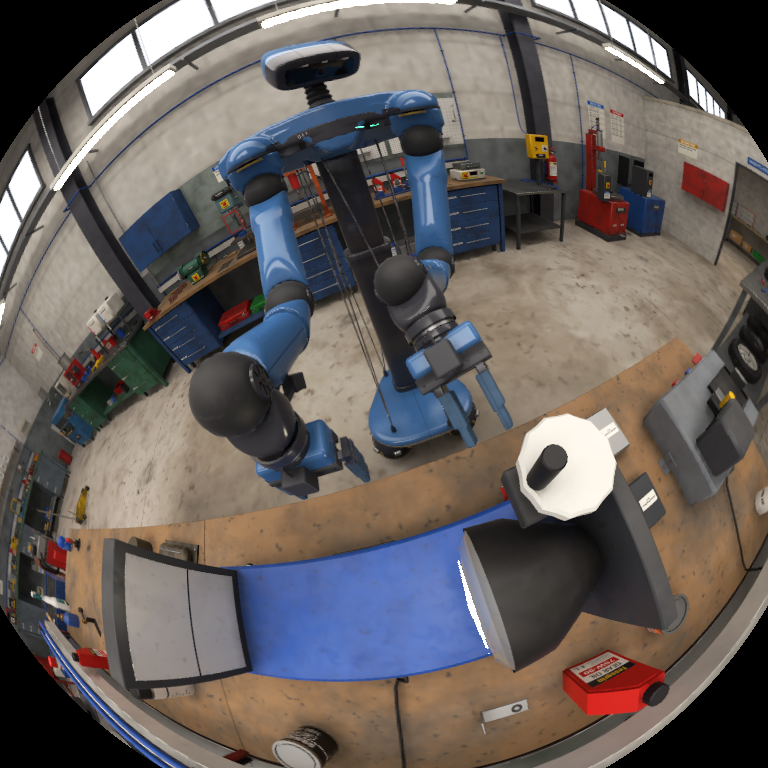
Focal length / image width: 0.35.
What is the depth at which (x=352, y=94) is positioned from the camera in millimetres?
1566

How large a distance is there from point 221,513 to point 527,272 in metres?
3.488

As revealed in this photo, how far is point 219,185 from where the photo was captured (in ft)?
6.349

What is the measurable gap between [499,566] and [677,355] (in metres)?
0.916

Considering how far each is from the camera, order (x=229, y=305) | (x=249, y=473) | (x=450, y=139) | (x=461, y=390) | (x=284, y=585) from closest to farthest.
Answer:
(x=284, y=585) → (x=461, y=390) → (x=249, y=473) → (x=450, y=139) → (x=229, y=305)

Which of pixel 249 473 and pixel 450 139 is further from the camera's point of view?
pixel 450 139

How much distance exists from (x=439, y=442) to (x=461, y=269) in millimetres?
1983

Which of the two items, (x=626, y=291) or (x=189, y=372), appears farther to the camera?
(x=189, y=372)

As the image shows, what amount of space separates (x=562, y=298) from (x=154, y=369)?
4811 mm

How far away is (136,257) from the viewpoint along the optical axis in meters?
1.887

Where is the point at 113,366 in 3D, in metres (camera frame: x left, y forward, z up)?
(3.708, 2.312, 0.240)

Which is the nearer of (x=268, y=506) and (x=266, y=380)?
(x=266, y=380)

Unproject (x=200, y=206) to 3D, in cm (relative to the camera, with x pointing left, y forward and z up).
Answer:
(205.2, 201.9, 198.5)

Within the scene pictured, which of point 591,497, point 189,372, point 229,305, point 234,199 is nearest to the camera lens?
point 591,497

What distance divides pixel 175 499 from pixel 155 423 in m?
1.370

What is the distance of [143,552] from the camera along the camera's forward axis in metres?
0.214

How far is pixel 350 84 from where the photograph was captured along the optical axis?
1.465 m

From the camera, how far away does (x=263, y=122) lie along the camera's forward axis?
1583 mm

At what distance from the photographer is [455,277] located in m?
2.534

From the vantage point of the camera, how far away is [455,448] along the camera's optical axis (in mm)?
1463

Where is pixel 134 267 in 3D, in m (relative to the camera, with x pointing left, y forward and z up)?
(3.225, 2.137, 1.506)

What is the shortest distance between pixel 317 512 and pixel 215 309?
3216 millimetres

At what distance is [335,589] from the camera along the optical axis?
13.40 inches
